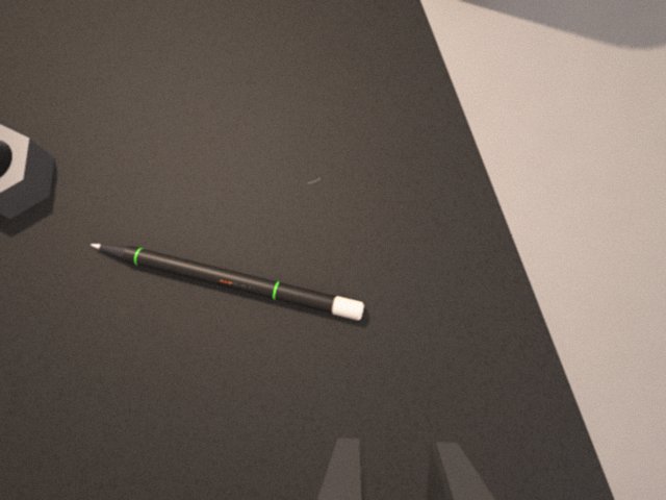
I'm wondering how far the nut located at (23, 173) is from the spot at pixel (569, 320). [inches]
10.4in
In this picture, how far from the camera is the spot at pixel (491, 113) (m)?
0.245m
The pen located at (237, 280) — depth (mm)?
217mm
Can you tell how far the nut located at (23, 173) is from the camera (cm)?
22.6cm
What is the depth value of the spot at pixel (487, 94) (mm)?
249mm
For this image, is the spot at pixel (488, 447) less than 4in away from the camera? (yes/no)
no
